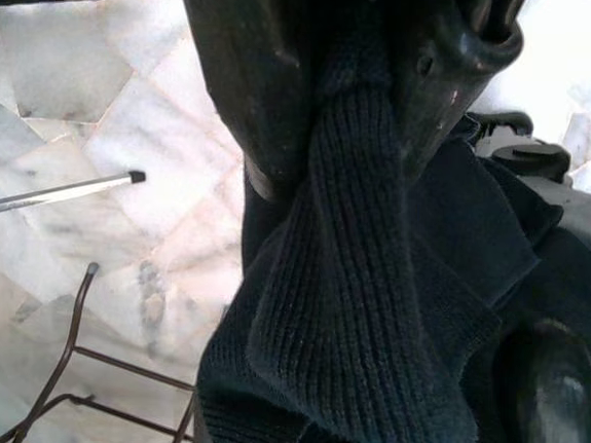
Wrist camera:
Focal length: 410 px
Which is the more faraway one, point (250, 133) or point (493, 116)? Use a full sentence.
Of point (250, 133) and point (493, 116), the one farther from the camera is point (493, 116).
Can you tell how far point (167, 109) is from the camera in centimeters? Tell me briefly.
The picture puts point (167, 109) at a depth of 84.0 centimetres.
Distance of point (565, 400) from the lens in centimeters? Tell me briefly.
Looking through the camera, point (565, 400) is about 7.7 centimetres away.
Estimate the camera's range to point (77, 312). Give it in centimeters. Use a full sentence.
Seen from the camera, point (77, 312) lies at a depth of 101.6 centimetres.
30 centimetres: is point (62, 23) farther than that from the camera? Reply YES or NO.
YES.
What's the 3D distance point (493, 116) to point (250, 133) in centimeters? Tell me briefly.
distance from point (493, 116) to point (250, 133) is roughly 74.3 centimetres
Check whether the distance from the camera to point (205, 119) exceeds 190 centimetres. Reply YES or NO.
NO.
Between point (167, 109) and point (77, 312), what's the distance in centimeters? Use a full sentence.
The actual distance between point (167, 109) and point (77, 312) is close to 56.1 centimetres.
